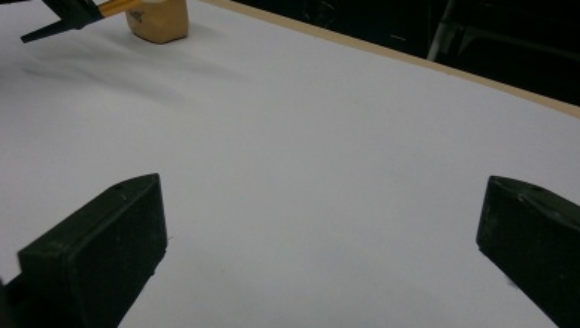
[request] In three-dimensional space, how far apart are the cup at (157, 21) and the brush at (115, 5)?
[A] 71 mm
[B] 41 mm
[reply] A
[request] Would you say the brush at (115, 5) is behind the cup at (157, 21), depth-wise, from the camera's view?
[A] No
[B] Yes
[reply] A
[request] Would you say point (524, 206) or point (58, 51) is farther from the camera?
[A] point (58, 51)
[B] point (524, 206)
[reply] A
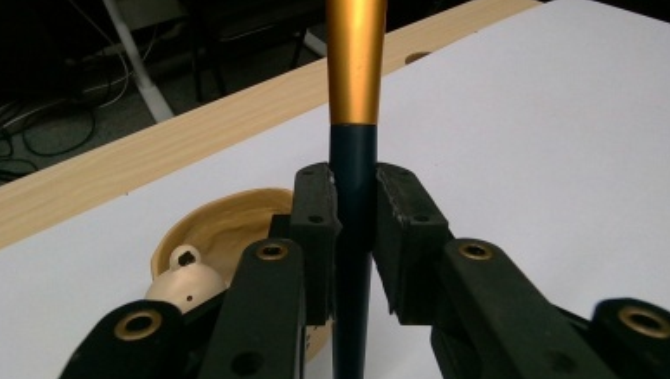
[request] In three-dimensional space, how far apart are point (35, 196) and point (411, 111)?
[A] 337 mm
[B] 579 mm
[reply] A
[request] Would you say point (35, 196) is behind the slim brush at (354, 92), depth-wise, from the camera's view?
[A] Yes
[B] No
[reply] A
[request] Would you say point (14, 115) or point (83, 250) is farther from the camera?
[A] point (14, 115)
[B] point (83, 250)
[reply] A
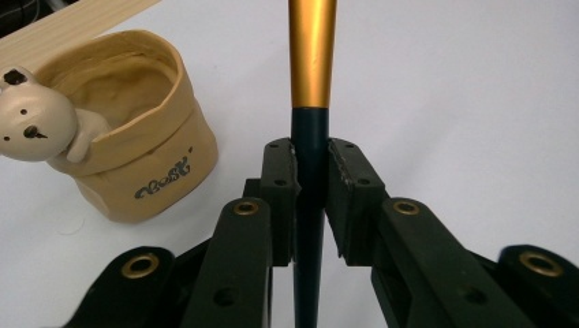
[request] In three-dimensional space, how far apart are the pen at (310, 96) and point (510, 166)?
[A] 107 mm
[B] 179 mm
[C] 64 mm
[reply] B
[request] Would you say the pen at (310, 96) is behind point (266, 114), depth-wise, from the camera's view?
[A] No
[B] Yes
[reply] A
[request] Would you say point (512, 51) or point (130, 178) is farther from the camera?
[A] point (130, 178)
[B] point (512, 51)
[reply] B
